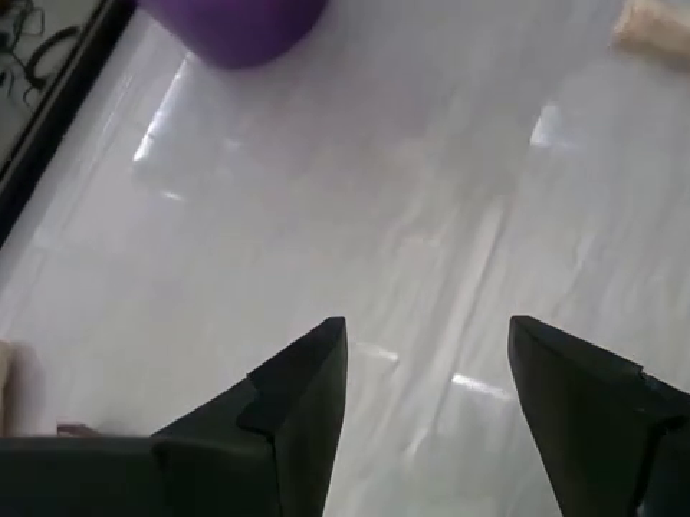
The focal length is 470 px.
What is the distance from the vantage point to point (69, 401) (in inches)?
10.87

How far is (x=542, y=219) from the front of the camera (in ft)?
0.703

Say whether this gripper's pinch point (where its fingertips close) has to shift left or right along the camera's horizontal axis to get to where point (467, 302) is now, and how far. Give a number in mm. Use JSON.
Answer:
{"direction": "right", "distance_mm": 38}

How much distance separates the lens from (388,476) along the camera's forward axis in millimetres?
202

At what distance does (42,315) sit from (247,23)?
22.0 cm

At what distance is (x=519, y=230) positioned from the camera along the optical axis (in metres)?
0.216

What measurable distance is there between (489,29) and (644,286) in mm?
166

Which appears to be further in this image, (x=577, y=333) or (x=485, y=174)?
(x=485, y=174)

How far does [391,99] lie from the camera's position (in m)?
0.268

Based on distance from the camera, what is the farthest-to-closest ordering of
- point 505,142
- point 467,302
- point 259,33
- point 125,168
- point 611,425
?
point 125,168, point 259,33, point 505,142, point 467,302, point 611,425

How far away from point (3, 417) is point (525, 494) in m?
0.293

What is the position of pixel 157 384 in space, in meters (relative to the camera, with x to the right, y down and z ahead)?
(-0.101, 0.068, 0.259)

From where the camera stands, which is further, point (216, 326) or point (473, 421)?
point (216, 326)

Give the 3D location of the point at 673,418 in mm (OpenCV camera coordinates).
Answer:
(43, 21, 58)

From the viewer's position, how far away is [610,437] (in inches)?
2.51

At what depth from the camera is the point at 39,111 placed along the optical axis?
1.162 feet

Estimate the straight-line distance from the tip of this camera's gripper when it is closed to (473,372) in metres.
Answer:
0.107

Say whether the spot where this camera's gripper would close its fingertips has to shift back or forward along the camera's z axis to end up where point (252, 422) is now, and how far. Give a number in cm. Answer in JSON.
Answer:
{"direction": "back", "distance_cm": 4.8}

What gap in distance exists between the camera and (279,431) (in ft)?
0.197

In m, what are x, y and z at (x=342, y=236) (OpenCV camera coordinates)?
(-0.001, -0.012, 0.249)

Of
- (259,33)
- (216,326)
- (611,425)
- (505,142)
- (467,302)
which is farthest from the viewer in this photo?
(259,33)

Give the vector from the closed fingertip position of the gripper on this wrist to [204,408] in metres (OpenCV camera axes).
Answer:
(-0.038, 0.000, -0.043)

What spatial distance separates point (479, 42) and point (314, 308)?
176 mm

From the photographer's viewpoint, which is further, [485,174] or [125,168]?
[125,168]

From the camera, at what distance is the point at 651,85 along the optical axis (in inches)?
8.52

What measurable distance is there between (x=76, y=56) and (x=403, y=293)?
0.313 meters

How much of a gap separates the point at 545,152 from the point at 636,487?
0.196m
